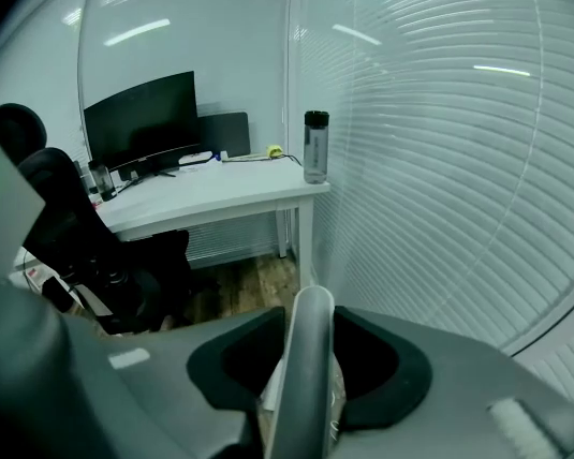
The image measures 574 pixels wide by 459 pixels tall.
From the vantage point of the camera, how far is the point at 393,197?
0.330m

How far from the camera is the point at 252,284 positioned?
1148mm

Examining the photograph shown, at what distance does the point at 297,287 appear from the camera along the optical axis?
110.5 centimetres

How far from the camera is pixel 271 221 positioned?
123.0 centimetres

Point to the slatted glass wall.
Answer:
[482, 166]

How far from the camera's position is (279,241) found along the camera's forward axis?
1.302m

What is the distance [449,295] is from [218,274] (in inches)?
53.57

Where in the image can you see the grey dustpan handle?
[300, 393]

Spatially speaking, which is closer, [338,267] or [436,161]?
[436,161]

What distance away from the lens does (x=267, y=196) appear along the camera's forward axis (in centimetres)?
47.0

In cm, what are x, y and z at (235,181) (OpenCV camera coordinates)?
(-18.3, -16.6, 55.4)

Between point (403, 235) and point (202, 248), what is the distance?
4.267 feet

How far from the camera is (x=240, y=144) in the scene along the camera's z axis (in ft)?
2.840

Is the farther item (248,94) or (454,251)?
(248,94)

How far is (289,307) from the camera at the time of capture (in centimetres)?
98.8

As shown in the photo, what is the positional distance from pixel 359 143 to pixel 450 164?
26.4 cm

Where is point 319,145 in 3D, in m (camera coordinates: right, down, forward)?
(0.088, -0.245, 0.431)

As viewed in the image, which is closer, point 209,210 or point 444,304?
point 444,304

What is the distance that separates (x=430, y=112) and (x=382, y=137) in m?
0.135
